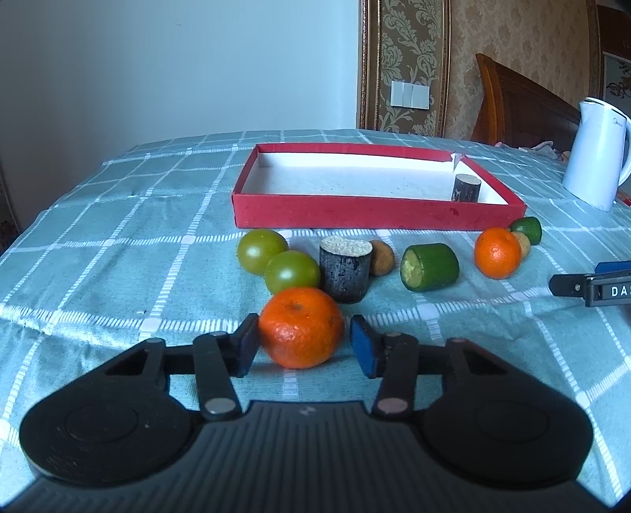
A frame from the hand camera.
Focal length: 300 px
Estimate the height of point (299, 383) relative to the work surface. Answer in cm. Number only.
0.0
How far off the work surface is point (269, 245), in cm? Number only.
2.7
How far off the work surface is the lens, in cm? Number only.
13.5
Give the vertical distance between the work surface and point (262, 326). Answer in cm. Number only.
2.6
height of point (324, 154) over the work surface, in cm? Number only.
2.1
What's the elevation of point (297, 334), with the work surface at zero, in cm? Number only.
2.7
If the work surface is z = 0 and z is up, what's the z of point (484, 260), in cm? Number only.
1.6
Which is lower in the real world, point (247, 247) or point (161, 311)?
point (161, 311)
